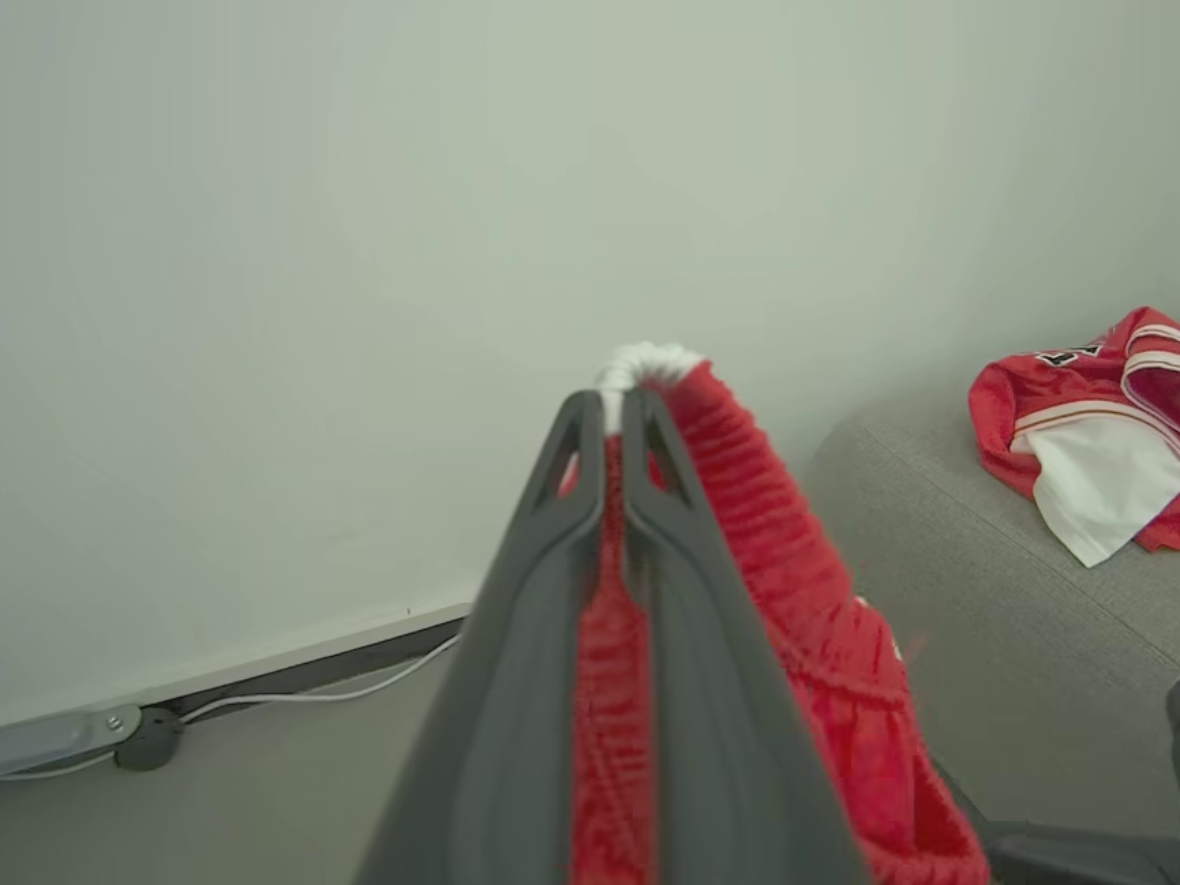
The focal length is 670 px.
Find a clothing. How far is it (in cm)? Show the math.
Location: (1113, 417)
Edge pixels: (1085, 346), (1159, 548)
Size in the image = sqrt((1159 - 1085)^2 + (548 - 346)^2) = 215 px
True size ≈ 15.1 cm
Depth = focal length * true size / size in the image = 670 * 15.1 / 215 = 47.1 cm
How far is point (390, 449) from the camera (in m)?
0.61
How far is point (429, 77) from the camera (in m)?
0.48
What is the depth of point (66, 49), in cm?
39.0
